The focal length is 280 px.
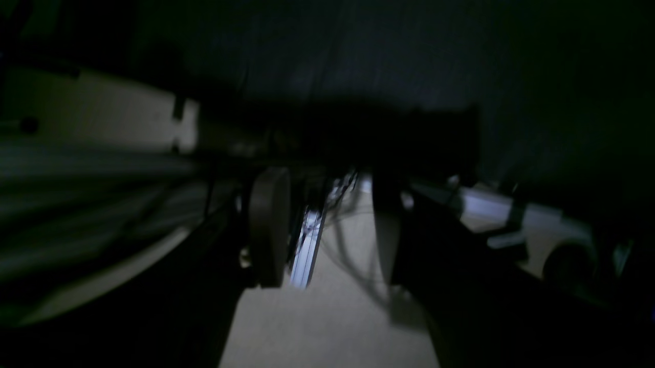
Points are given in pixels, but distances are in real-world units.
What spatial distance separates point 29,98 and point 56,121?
5.0 centimetres

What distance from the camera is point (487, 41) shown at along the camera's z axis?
0.585 feet

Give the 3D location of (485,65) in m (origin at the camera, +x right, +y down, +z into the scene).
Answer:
(0.102, -0.077, 0.181)

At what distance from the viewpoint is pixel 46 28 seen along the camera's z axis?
22.5 cm

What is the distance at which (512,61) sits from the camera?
0.18 metres

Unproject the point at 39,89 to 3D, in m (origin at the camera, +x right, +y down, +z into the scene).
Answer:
(-0.239, -0.079, 0.228)

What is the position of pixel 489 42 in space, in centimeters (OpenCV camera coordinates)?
(10.3, -9.1, 17.8)

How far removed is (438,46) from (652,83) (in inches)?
5.18

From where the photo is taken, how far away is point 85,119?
207 millimetres

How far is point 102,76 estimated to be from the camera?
22.2 cm

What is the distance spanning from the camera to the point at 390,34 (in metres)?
0.19

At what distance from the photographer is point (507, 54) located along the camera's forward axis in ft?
0.58

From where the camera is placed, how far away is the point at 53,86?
0.23m

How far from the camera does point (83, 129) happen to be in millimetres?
207
